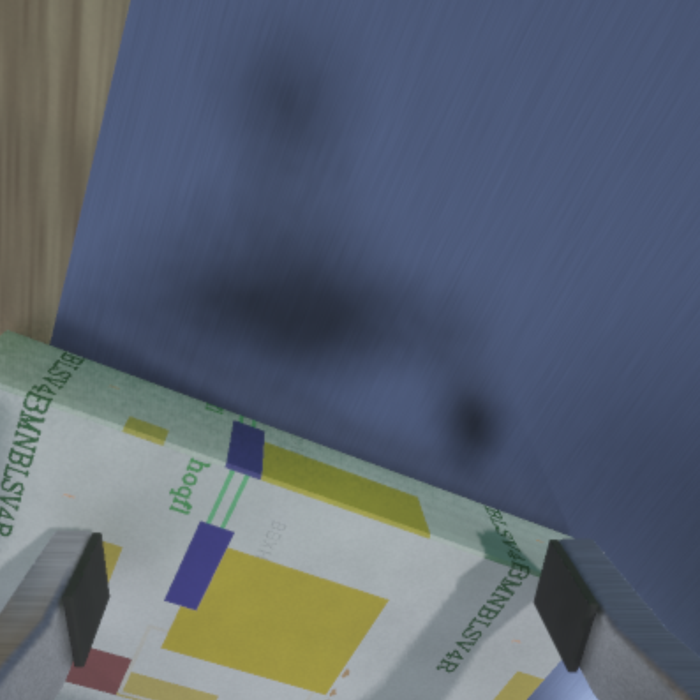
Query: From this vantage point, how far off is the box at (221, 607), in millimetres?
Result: roughly 130 mm
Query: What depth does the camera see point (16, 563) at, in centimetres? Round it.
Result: roughly 12 cm
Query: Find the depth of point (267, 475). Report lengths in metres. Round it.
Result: roughly 0.12 m
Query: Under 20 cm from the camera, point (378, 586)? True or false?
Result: true
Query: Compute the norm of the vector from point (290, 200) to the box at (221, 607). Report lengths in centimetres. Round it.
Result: roughly 9 cm
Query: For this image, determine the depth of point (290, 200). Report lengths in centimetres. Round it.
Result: roughly 12 cm
